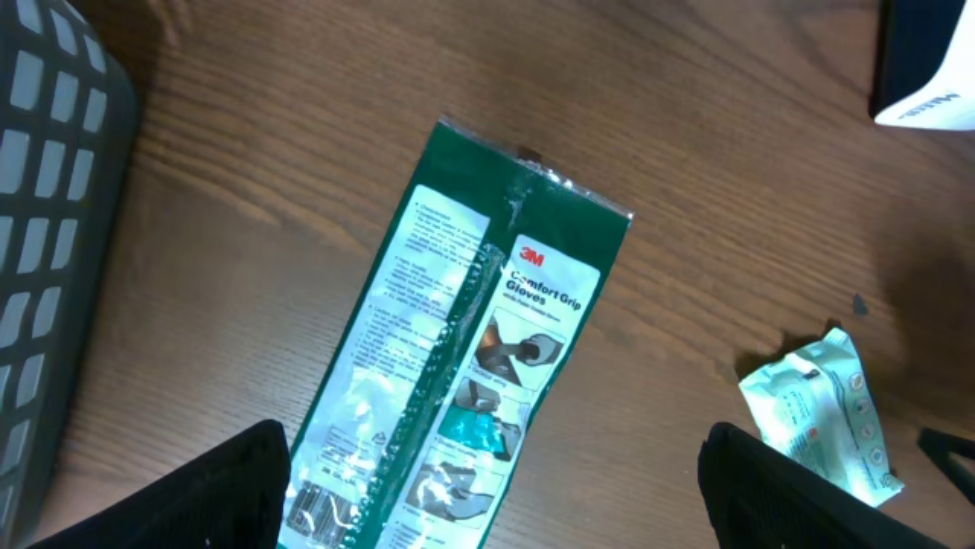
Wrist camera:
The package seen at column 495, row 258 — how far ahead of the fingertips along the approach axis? about 0.209 meters
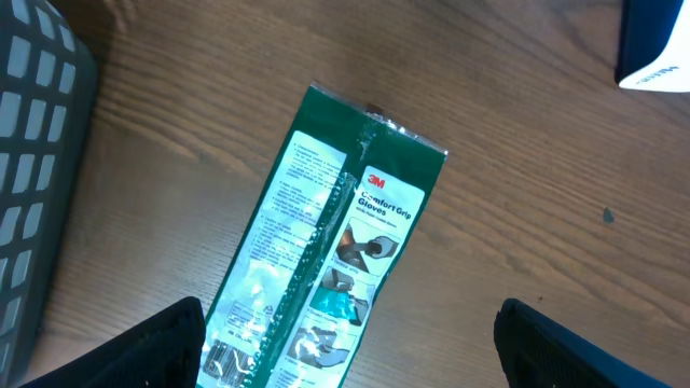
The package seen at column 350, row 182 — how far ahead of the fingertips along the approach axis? about 0.209 meters
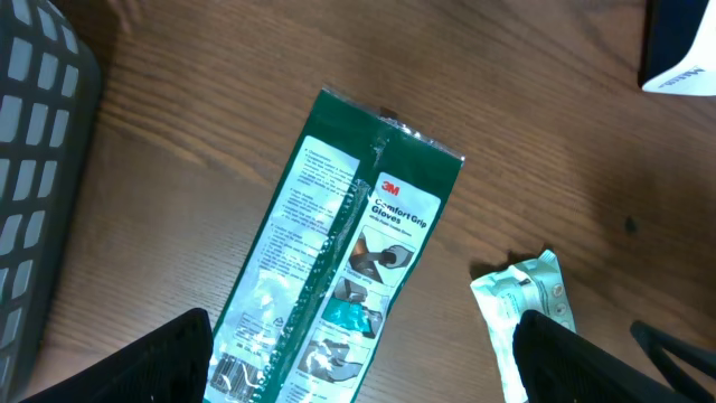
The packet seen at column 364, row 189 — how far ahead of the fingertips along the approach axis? about 0.209 meters
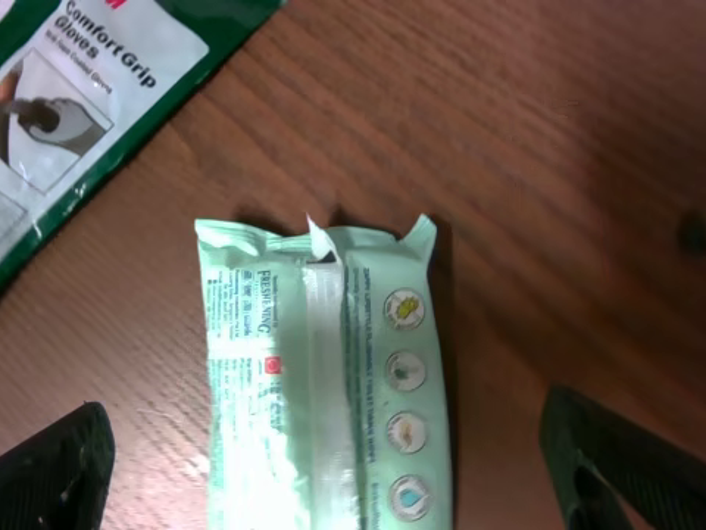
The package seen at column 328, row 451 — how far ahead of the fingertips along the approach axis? about 0.033 meters
